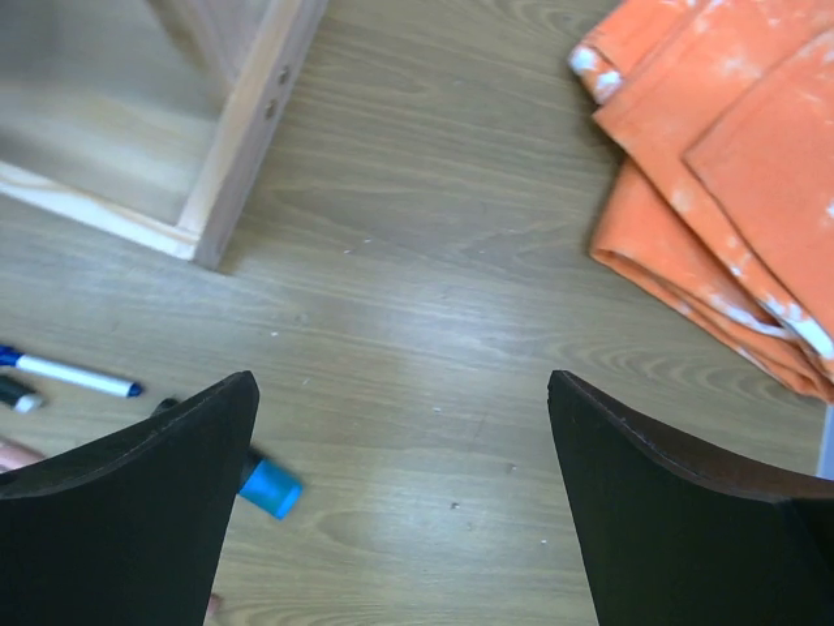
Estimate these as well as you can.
> Could you tell me whether the blue cap at (274, 489) would fit into a gap 8 cm wide?
Yes.
